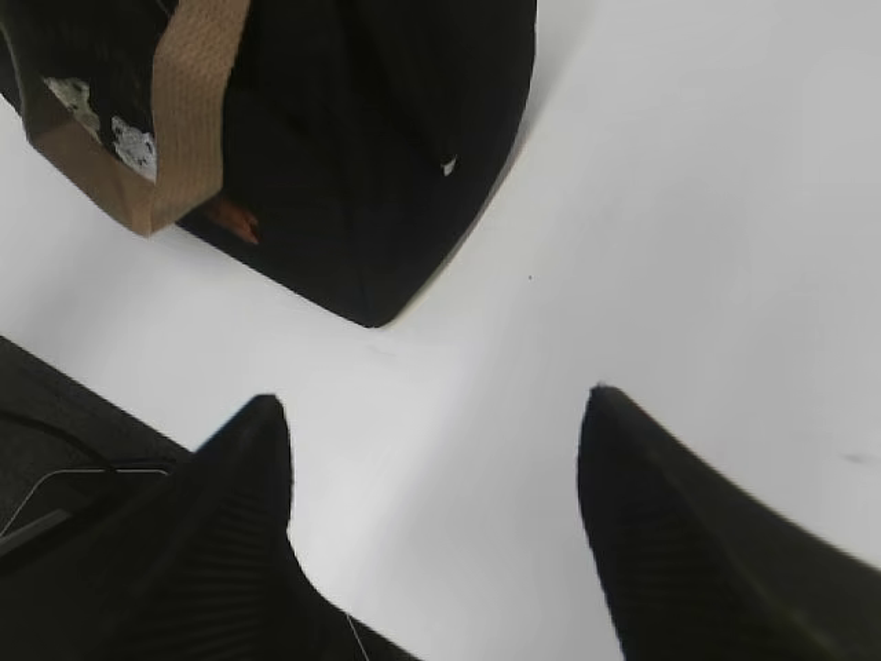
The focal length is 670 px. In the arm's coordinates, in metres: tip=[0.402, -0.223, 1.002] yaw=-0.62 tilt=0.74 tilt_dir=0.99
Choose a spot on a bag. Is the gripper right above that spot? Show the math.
Bag: at (372, 116)
Spot straight below the gripper: (447, 495)
Gap right in the image ≈ -0.023 m
Gap up in the image ≈ 0.122 m
Image right, in the arm's axes = (cos(yaw), sin(yaw)) = (cos(-0.62), sin(-0.62)) = (0.814, -0.581)
Image up, in the arm's axes = (-sin(yaw), cos(yaw)) = (0.581, 0.814)
Move = gap right × image right + gap up × image up = -0.023 × (0.814, -0.581) + 0.122 × (0.581, 0.814) = (0.052, 0.113) m
Target = tip + move = (0.402, -0.223) + (0.052, 0.113) = (0.454, -0.110) m
Length of the move = √(0.052² + 0.113²) = 0.124 m
Lined up (within 0.02 m)? 0.124 ≥ 0.02, so no
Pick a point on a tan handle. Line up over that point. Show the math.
Tan handle: at (197, 51)
Spot straight below the gripper: (447, 495)
Gap right in the image ≈ -0.078 m
Gap up in the image ≈ 0.133 m
Image right, in the arm's axes = (cos(yaw), sin(yaw)) = (cos(-0.62), sin(-0.62)) = (0.814, -0.581)
Image up, in the arm's axes = (-sin(yaw), cos(yaw)) = (0.581, 0.814)
Move = gap right × image right + gap up × image up = -0.078 × (0.814, -0.581) + 0.133 × (0.581, 0.814) = (0.014, 0.154) m
Target = tip + move = (0.402, -0.223) + (0.014, 0.154) = (0.416, -0.069) m
Length of the move = √(0.014² + 0.154²) = 0.155 m
Lined up before moving (within 0.02 m)? 0.155 ≥ 0.02, so no
